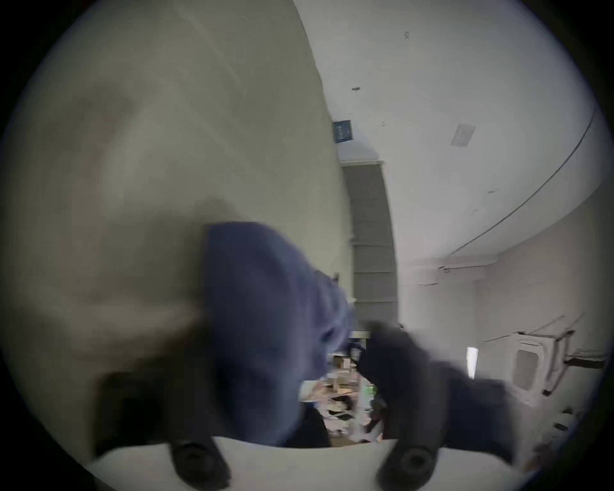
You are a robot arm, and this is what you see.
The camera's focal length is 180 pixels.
[request] Where along the depth axis is point x=374, y=149, counting from the camera?
[reply] Estimated at 1.15 metres.
[request] How far apart are point x=397, y=204 and point x=345, y=141 in real space, point to point?
[reply] Roughly 1.07 metres.
[request] How far away does point x=397, y=204 sit from the point where this was shot?
[reply] Estimated at 1.84 metres.
[request] Let me know whether point x=452, y=225 is farther from the camera than 1 metre.
[reply] yes
[request] How far back from the lens is point x=411, y=268?
[reply] It's roughly 3.72 metres from the lens.
